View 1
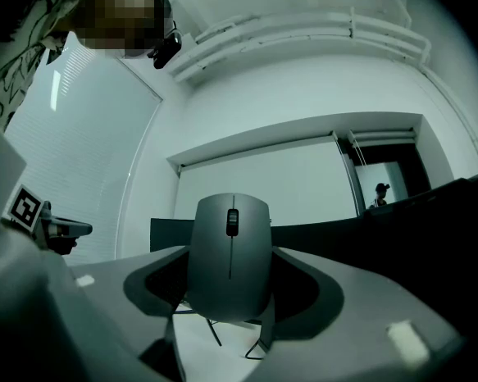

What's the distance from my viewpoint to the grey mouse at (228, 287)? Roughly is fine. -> ~8 cm
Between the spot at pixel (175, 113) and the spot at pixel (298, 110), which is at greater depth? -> the spot at pixel (175, 113)
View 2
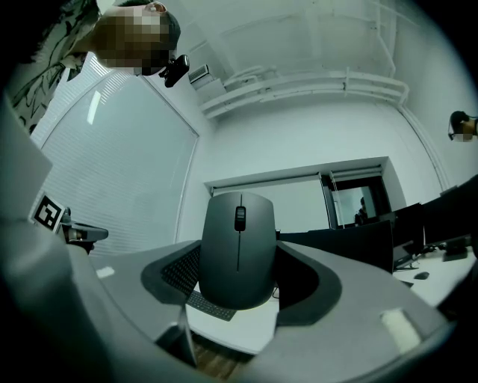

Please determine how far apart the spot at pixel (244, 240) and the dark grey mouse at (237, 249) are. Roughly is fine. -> ~1 cm
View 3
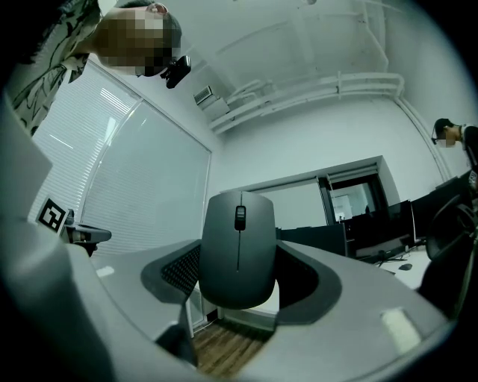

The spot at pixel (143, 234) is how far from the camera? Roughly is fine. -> ~73 cm
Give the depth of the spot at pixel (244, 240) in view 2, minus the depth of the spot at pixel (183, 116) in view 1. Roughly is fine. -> -105 cm
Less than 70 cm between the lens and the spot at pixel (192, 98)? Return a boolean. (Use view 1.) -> false
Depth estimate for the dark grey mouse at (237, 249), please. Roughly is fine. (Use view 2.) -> ~9 cm
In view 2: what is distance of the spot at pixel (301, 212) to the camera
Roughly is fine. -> ~96 cm
